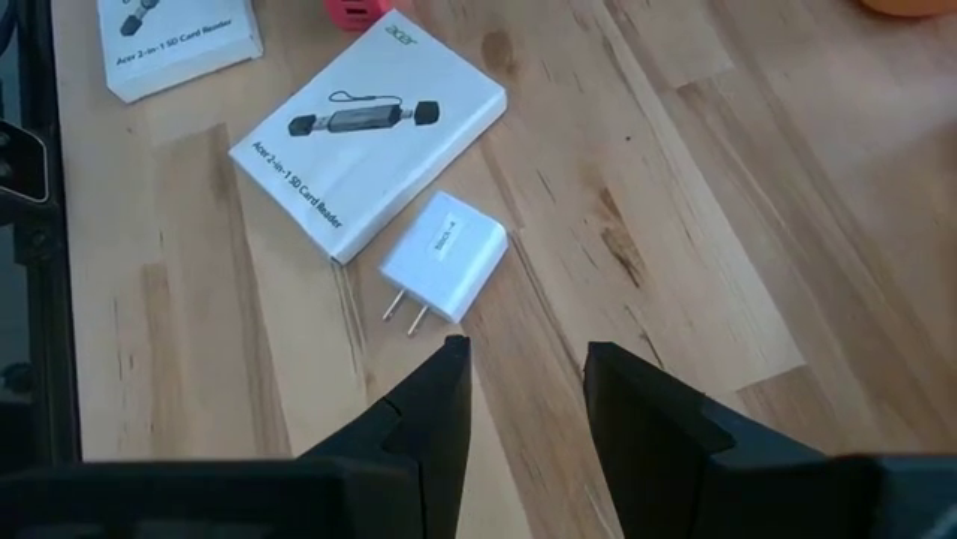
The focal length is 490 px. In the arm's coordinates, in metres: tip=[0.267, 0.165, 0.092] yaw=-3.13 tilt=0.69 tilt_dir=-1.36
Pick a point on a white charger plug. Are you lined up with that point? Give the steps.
White charger plug: pixel (443, 256)
Spot straight below the gripper: (552, 390)
Offset right in the picture: about -0.042 m
Offset up in the picture: about 0.052 m
Picture right, in the arm's axes = (cos(yaw), sin(yaw)) = (cos(-3.13), sin(-3.13)) = (-1.000, -0.012)
Picture up, in the arm's axes = (-sin(yaw), cos(yaw)) = (0.012, -1.000)
Move = offset right * picture right + offset up * picture up = -0.042 * (-1.000, -0.012) + 0.052 * (0.012, -1.000) = (0.043, -0.051) m
Goal = tip + move = (0.267, 0.165) + (0.043, -0.051) = (0.310, 0.114) m
Distance to move = sqrt(0.043^2 + (-0.051)^2) = 0.067 m
Lined up (within 0.02 m)? 0.067 >= 0.02, so no
